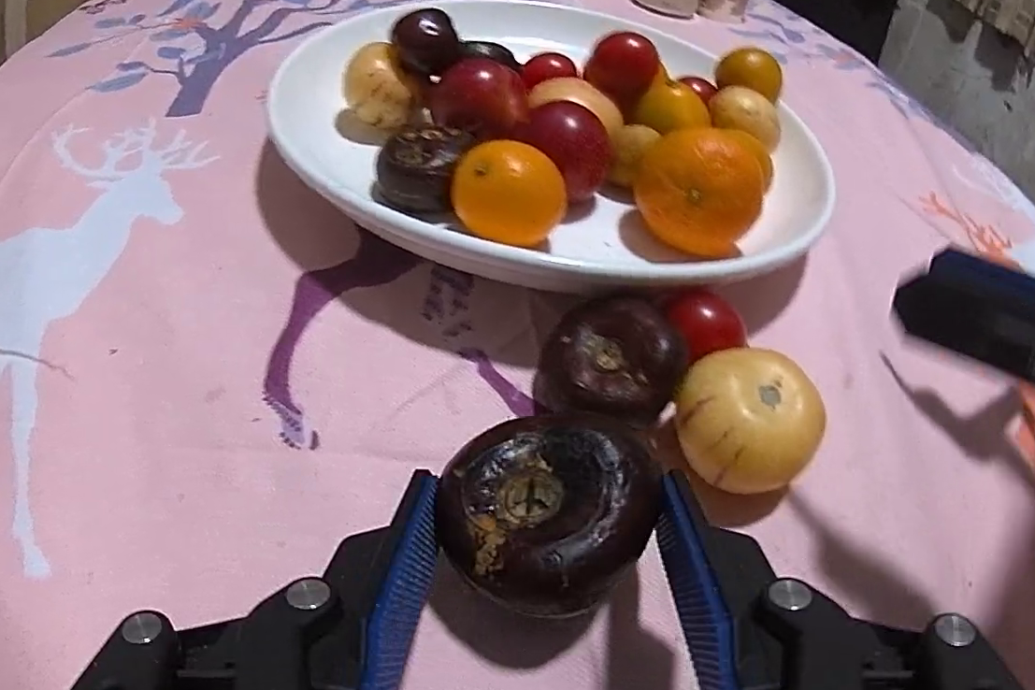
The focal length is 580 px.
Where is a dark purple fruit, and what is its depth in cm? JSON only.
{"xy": [427, 42], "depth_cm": 20.8}
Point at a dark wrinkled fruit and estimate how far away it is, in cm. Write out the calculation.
Location: (547, 506)
Endpoints: (437, 516), (657, 516)
Size in pixels = 657 - 437 = 220 px
True size ≈ 4.4 cm
Depth = focal length * true size / size in pixels = 580 * 4.4 / 220 = 11.6 cm
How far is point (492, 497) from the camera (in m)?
0.108
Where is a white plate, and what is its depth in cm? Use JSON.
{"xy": [329, 135], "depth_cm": 22.5}
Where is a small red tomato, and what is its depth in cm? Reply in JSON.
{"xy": [625, 59], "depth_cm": 22.6}
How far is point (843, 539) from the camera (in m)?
0.149
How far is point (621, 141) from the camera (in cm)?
21.9
